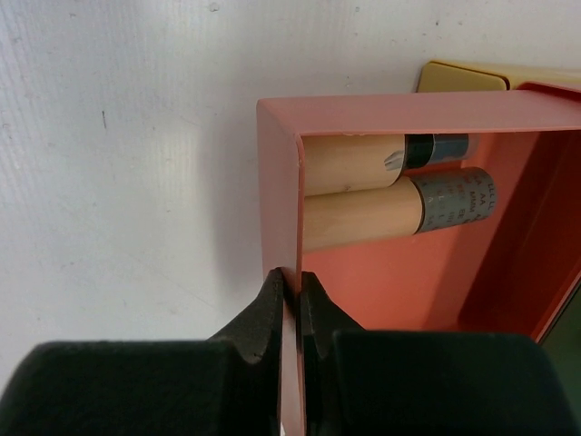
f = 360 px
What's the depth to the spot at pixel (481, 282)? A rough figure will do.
0.26 m
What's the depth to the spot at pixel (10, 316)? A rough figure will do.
0.23 m
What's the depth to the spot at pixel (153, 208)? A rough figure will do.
0.22 m
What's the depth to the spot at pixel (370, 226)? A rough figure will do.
0.17 m
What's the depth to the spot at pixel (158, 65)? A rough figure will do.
0.18 m
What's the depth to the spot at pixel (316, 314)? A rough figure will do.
0.09 m
